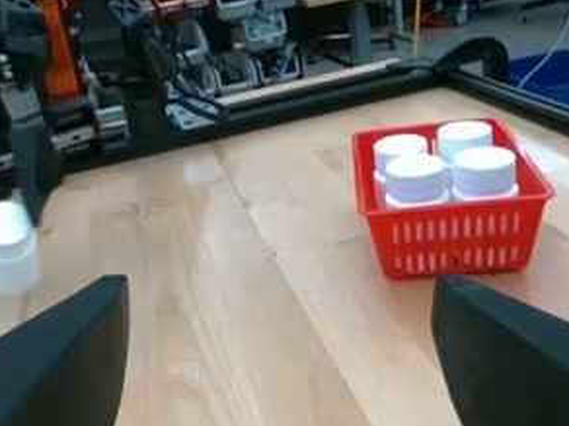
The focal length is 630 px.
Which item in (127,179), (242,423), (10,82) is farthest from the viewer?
(127,179)

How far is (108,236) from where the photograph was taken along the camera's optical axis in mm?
551

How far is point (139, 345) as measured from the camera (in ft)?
1.301

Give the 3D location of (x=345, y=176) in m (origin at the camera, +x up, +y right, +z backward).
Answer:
(0.035, 0.055, -0.596)

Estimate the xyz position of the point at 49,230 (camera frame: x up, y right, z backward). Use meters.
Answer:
(-0.017, -0.226, -0.582)

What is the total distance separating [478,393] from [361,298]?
0.320m

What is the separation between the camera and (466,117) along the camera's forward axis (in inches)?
27.11

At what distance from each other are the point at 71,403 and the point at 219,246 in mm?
431

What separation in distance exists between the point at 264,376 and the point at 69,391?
0.951 ft

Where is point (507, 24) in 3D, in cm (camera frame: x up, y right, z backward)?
(128.3, 149.3, -438.3)

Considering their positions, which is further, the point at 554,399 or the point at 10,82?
the point at 10,82

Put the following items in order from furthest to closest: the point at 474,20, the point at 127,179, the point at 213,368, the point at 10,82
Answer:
the point at 474,20 > the point at 127,179 > the point at 10,82 > the point at 213,368

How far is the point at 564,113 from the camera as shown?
24.43 inches

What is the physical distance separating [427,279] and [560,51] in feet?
9.637

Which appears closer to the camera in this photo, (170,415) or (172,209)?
(170,415)

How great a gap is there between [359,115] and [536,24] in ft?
13.153

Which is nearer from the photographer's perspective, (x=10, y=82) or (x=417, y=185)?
(x=417, y=185)

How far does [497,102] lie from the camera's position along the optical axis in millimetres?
711

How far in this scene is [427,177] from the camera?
0.408 meters

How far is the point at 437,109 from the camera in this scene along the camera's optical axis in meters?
0.728

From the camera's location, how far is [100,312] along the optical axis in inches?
3.41

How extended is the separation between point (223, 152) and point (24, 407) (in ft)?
2.124

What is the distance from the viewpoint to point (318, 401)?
0.334 metres
